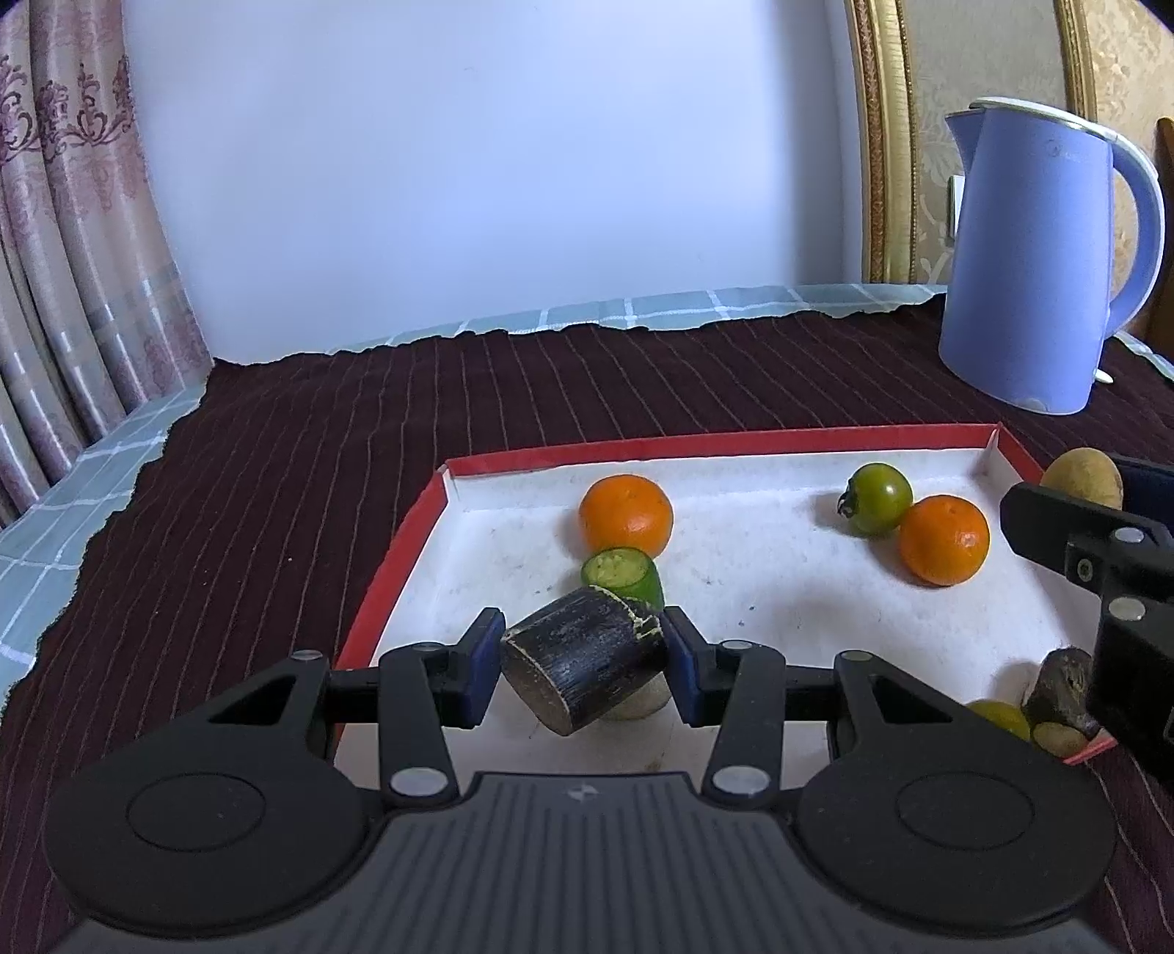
Prompt: If the image were flipped only top to bottom, which side of the dark sugarcane segment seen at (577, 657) would the orange seen at (943, 538) be on, left or right?
Response: Right

Prompt: If the two objects switched spots, which would shift left in the camera's view, the dark sugarcane segment or the orange seen at (943, 538)?
Response: The orange

